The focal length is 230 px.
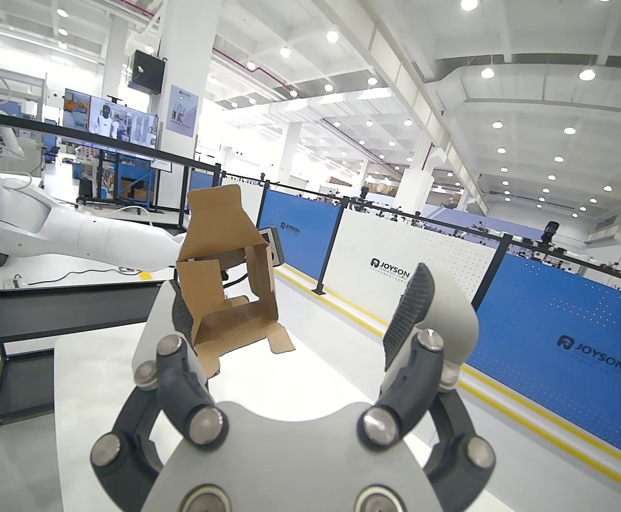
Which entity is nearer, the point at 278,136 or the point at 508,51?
the point at 508,51

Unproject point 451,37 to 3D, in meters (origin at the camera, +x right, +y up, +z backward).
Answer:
(2.447, 3.591, -3.533)

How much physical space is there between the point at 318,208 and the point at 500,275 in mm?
1720

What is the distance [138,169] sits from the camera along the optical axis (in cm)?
351.8

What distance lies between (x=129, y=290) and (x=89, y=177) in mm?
3347

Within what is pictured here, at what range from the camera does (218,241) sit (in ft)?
0.665

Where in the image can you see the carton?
(227, 272)

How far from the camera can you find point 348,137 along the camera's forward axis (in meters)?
6.770

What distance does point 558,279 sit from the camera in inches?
53.76

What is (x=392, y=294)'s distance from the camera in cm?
206.1

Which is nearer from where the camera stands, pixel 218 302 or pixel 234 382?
pixel 218 302

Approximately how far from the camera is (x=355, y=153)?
22.991 ft

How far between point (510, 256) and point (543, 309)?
381mm

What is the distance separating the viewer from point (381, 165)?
22.985ft

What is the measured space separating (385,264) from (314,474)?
216.0cm

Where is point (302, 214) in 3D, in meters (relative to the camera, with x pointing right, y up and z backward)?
(-0.030, 0.449, -2.795)

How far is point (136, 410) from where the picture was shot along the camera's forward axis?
0.071m

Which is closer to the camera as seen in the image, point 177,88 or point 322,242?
point 322,242
